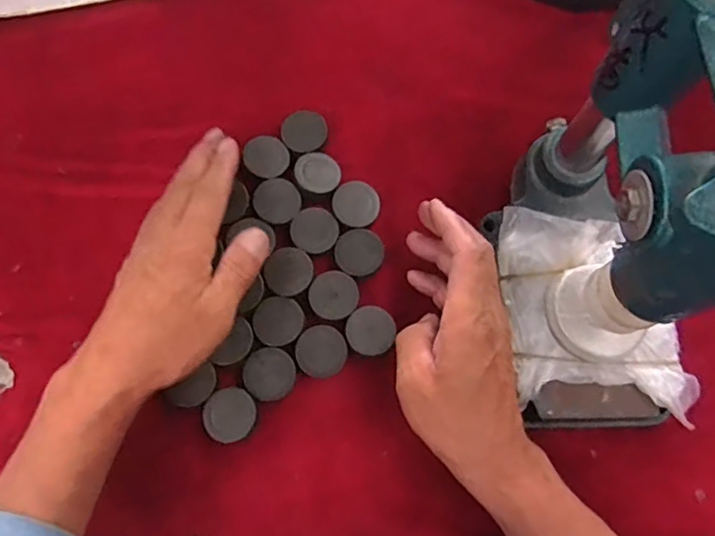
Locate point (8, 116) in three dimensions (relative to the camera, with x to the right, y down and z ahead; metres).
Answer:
(-0.254, -0.110, 0.422)

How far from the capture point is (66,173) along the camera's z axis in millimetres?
414

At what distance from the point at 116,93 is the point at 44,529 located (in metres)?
0.302

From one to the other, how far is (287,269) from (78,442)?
159 mm

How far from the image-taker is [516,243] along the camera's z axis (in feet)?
1.214

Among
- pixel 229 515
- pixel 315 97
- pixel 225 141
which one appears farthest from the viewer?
pixel 315 97

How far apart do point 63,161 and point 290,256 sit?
0.181 m

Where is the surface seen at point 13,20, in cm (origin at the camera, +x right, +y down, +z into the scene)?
(-25.6, -18.5, 43.2)

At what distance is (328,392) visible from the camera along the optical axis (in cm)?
37.2

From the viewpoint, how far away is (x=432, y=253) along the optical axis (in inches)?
15.32

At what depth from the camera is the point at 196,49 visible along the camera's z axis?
17.76 inches

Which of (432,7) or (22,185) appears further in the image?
(432,7)

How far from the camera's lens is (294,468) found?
364 millimetres

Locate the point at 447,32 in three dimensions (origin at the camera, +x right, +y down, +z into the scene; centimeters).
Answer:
(7.2, -18.8, 46.3)

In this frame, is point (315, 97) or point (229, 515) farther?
point (315, 97)

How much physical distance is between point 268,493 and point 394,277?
0.160 m

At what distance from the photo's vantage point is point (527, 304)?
1.196 feet

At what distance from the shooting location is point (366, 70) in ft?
1.490

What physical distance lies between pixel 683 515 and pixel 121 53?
50.7 cm

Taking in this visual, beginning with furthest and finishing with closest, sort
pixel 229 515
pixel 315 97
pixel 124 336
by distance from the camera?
1. pixel 315 97
2. pixel 229 515
3. pixel 124 336

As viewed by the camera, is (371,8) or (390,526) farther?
(371,8)

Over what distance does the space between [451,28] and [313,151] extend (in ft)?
0.532

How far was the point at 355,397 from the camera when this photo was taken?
0.373 m
